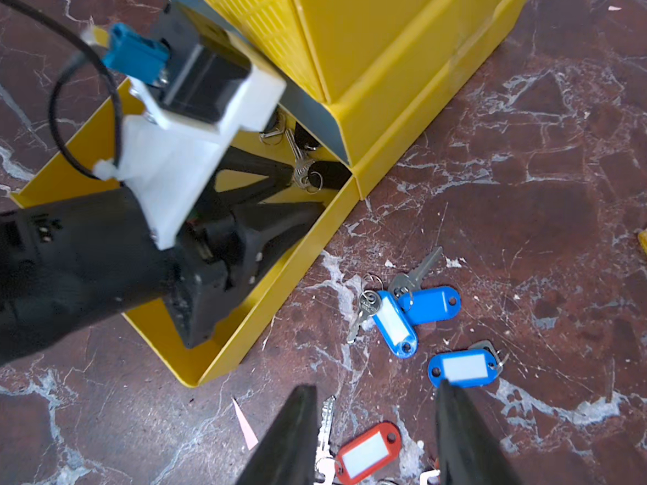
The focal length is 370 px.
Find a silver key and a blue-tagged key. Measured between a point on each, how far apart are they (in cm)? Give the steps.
Silver key: at (407, 281), depth ≈ 28.6 cm
Blue-tagged key: at (469, 368), depth ≈ 26.6 cm
Offset across the image ≈ 6.9 cm
Depth offset = 28.6 − 26.6 = 2.0 cm
Total distance = √(offset across the image² + depth offset²) = √(6.9² + 2.0²) = 7.2 cm
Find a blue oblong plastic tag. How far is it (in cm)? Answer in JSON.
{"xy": [389, 318], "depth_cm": 27.8}
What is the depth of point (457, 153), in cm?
31.5
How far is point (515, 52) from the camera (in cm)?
33.7
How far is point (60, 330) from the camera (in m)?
0.16
